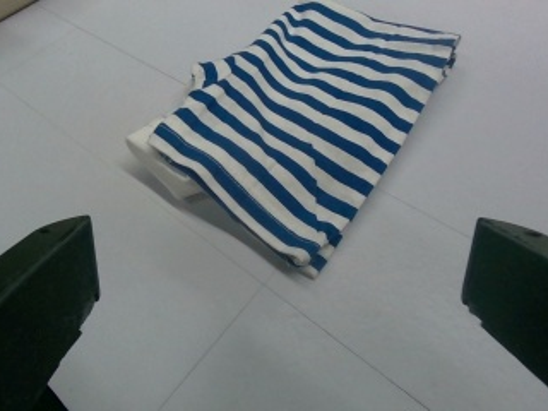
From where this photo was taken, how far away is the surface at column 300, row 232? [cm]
Around 20.7 centimeters.

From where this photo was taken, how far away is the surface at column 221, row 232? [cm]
Around 22.2 centimeters.

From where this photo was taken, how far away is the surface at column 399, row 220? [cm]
Around 22.4 centimeters.

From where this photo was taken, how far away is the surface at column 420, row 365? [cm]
Around 18.2 centimeters.

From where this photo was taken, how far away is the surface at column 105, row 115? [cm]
Around 27.8 centimeters.

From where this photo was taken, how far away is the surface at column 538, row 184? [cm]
Around 23.5 centimeters.

